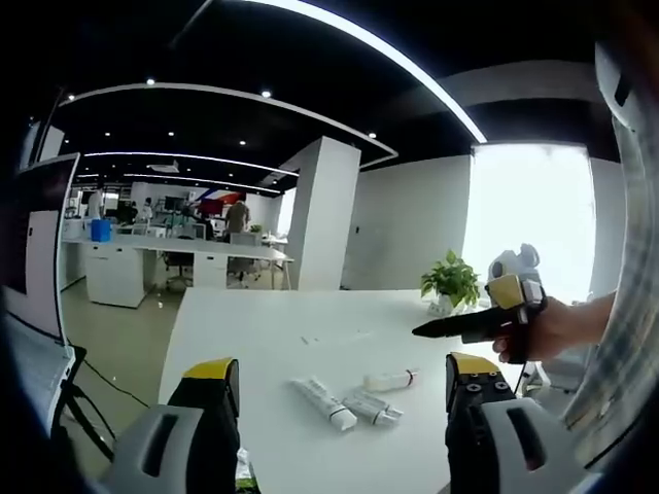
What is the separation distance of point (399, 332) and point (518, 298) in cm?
77.1

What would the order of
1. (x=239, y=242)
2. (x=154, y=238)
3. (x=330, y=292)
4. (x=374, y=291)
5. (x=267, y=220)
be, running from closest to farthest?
(x=330, y=292) < (x=374, y=291) < (x=154, y=238) < (x=239, y=242) < (x=267, y=220)

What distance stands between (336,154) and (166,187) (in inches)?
204.27

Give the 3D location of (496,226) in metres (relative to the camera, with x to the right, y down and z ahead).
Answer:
(1.853, -0.393, 2.045)

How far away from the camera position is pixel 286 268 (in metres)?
2.944

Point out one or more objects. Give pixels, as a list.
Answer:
- sleeve [618, 350]

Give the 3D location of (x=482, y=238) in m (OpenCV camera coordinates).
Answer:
(1.717, -0.265, 2.191)

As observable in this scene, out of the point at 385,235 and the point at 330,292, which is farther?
the point at 385,235

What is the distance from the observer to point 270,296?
1.057 meters

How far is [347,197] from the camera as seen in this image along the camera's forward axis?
303.4 cm

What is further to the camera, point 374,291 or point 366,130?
point 366,130

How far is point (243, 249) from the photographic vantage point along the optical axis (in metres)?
2.682

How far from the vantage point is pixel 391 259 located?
10.619ft

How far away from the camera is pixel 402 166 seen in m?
3.201

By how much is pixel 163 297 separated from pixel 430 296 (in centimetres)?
297.8

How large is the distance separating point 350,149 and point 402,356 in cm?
298.9

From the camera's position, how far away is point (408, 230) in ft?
10.023

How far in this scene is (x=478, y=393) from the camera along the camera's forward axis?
64 millimetres
